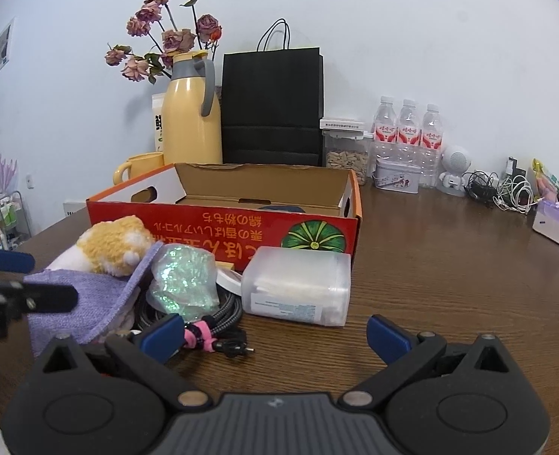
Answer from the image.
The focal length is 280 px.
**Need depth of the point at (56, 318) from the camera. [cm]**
13.7 cm

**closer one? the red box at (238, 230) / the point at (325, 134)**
The red box at (238, 230)

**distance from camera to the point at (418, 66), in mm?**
591 mm

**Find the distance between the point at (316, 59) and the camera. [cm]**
55.4 cm

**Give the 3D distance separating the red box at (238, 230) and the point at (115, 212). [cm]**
15.6 cm

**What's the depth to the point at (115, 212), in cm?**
28.9 cm

